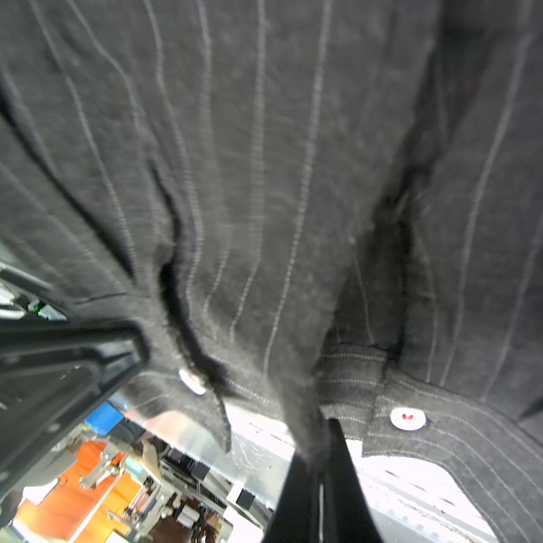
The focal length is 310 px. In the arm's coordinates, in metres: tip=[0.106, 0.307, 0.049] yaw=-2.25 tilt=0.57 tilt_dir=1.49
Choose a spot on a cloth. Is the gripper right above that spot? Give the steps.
Cloth: pixel (206, 138)
Going straight down, the gripper lands at: (329, 394)
Error right in the image ≈ -0.026 m
Error up in the image ≈ 0.079 m
Image right, in the arm's axes = (cos(yaw), sin(yaw)) = (cos(-2.25), sin(-2.25)) = (-0.628, -0.778)
Image up, in the arm's axes = (-sin(yaw), cos(yaw)) = (0.778, -0.628)
Move = error right · image right + error up · image up = -0.026 · (-0.628, -0.778) + 0.079 · (0.778, -0.628) = (0.078, -0.029) m
Target = tip + move = (0.106, 0.307) + (0.078, -0.029) = (0.184, 0.278) m
Distance to move = √(0.078² + (-0.029)²) = 0.083 m
Lined up (within 0.02 m)? 0.083 ≥ 0.02, so no
